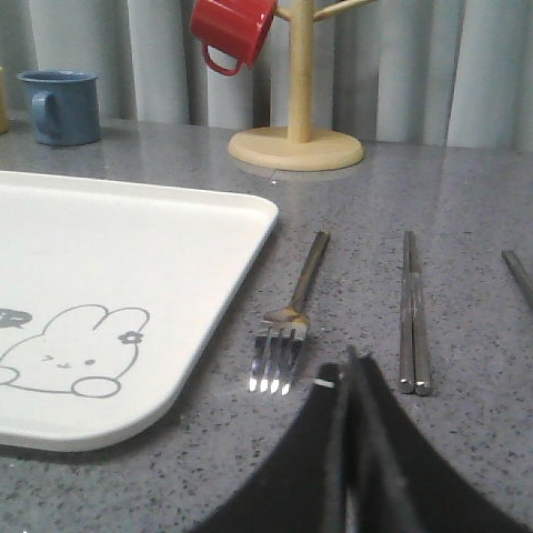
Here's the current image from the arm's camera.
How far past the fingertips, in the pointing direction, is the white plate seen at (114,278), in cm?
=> ~20.5 centimetres
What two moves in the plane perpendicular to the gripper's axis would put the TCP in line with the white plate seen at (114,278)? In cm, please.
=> 13.9 centimetres left, then 5.9 centimetres down
